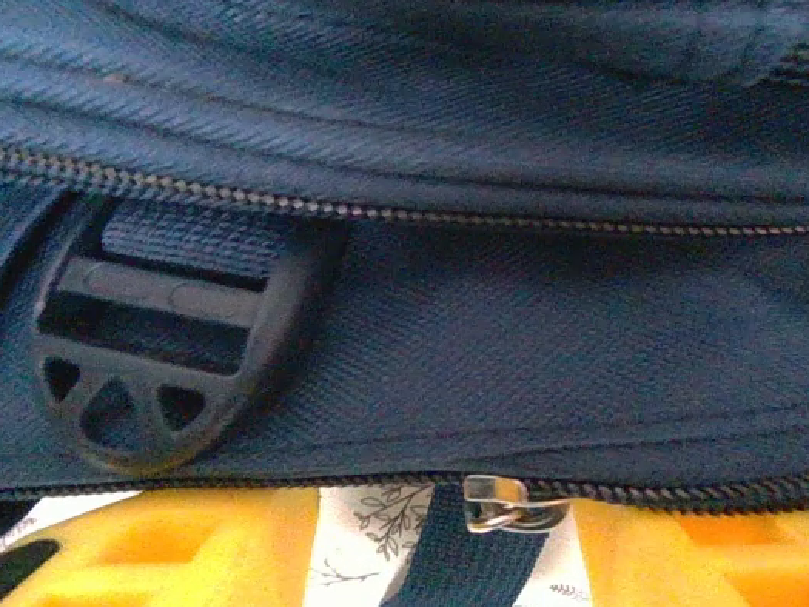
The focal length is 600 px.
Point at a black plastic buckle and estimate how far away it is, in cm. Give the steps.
Position in the image: (111, 375)
Edge pixels: (33, 331), (295, 354)
Size in the image = √((295 − 33)² + (354 − 331)²) = 263 px
True size ≈ 3.1 cm
Depth = focal length × true size ÷ size in the image = 600 × 3.1 ÷ 263 = 7.1 cm
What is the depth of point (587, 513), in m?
0.09
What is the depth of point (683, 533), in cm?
6.3
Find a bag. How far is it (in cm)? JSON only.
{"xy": [327, 85], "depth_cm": 6.2}
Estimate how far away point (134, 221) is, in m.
0.07
